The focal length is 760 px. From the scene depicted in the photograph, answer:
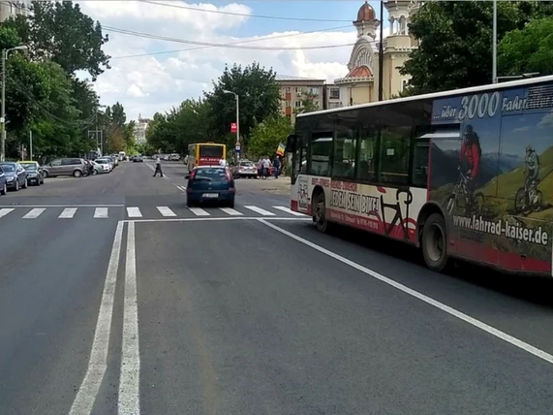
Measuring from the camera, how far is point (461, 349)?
7414 mm

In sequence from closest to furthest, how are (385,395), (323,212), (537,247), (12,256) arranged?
(385,395) → (537,247) → (12,256) → (323,212)

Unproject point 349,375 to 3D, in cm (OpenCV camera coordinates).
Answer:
(62, 144, 650)

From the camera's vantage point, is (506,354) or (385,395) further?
(506,354)

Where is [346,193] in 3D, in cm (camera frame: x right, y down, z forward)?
(156, -31, 1691)

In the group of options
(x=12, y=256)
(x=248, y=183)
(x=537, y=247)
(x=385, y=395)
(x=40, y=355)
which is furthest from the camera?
(x=248, y=183)

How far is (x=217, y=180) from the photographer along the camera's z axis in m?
27.4

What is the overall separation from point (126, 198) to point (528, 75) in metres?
23.8

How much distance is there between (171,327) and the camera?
8.38 m

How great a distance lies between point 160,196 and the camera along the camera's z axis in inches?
1370

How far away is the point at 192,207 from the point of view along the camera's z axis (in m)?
27.7

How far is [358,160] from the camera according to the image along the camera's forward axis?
1623 centimetres

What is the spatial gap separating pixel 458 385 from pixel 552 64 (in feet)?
65.2

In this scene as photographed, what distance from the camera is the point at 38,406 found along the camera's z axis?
5.70 meters

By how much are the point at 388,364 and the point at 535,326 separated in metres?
2.57

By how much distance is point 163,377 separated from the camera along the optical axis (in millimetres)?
6444

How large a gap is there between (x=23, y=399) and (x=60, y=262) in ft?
26.3

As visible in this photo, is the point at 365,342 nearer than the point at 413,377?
No

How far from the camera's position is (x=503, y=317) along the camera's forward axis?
9033 millimetres

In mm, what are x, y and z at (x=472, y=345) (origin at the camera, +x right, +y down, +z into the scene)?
(1967, 1388, 7588)

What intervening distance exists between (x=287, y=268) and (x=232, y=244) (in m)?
3.42

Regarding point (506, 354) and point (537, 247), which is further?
point (537, 247)

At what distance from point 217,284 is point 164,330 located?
2931mm
